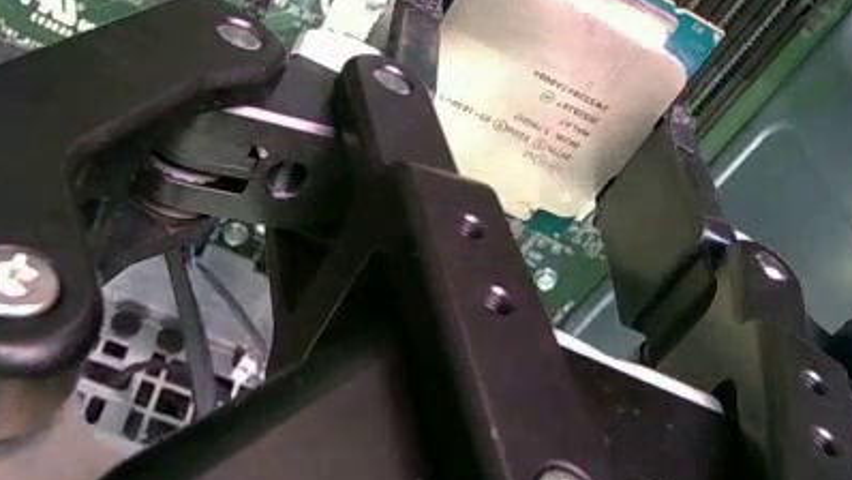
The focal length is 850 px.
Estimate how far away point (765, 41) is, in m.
0.23
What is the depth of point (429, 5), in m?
0.14
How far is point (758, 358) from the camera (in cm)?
9.8
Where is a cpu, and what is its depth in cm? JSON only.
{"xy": [566, 95], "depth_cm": 14.7}
